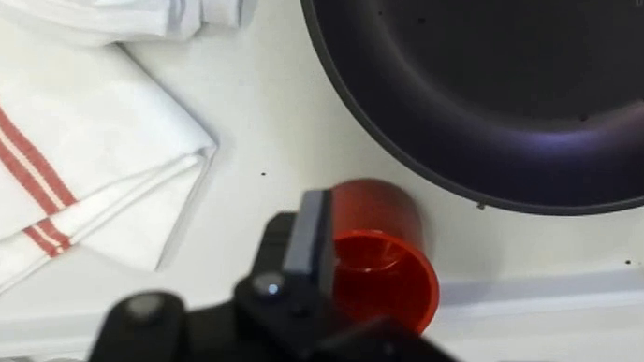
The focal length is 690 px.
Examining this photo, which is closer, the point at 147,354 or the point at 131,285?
the point at 147,354

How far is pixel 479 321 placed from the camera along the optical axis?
51.4cm

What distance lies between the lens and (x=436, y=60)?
42.4 centimetres

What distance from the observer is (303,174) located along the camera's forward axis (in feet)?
1.548

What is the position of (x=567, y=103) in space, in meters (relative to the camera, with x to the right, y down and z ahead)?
(0.159, -0.050, 0.428)

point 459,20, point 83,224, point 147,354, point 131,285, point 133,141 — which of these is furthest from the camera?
point 131,285

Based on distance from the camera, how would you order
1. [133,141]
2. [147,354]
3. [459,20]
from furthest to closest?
[133,141]
[459,20]
[147,354]

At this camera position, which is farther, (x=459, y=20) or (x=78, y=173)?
(x=78, y=173)

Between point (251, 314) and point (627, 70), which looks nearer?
point (251, 314)

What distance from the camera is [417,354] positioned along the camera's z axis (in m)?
0.094

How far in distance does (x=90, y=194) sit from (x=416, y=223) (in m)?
0.214

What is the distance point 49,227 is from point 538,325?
0.357 m

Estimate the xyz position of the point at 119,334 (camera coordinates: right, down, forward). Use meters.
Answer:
(-0.030, 0.023, 0.108)

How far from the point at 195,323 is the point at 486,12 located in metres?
0.339

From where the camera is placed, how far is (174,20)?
15.48 inches

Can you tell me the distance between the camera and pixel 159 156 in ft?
1.455

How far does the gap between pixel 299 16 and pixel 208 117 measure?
0.301 ft

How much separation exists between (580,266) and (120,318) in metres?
0.436

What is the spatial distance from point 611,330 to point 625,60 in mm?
215

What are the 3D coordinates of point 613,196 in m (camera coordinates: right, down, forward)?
(0.178, 0.010, 0.405)

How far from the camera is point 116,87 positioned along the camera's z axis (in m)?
0.429

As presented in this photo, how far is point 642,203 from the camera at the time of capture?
0.398 metres

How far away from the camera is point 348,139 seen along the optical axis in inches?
18.02
